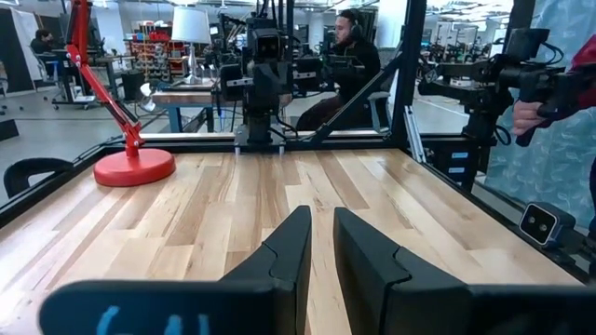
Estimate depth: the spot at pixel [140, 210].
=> About 47.2 cm
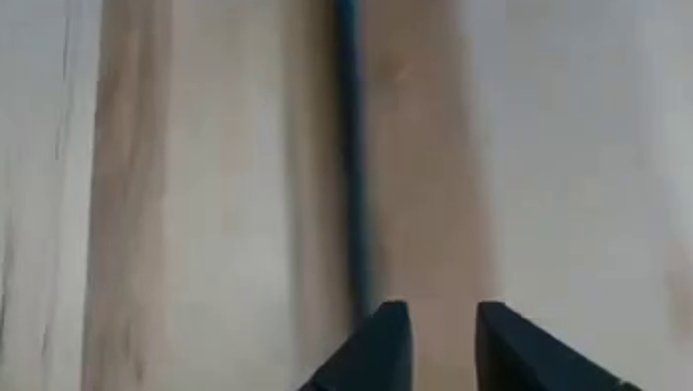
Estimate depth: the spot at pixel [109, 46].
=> About 15.6 cm
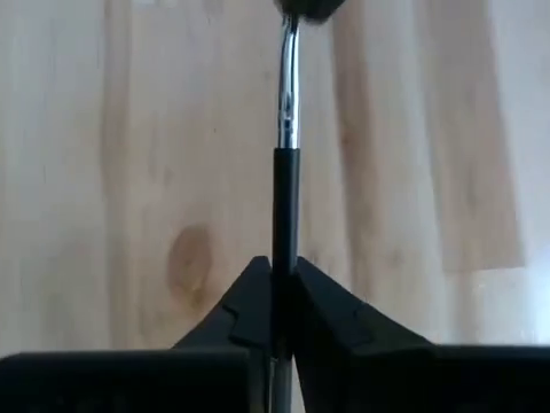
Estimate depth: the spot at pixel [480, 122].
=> About 18.4 cm
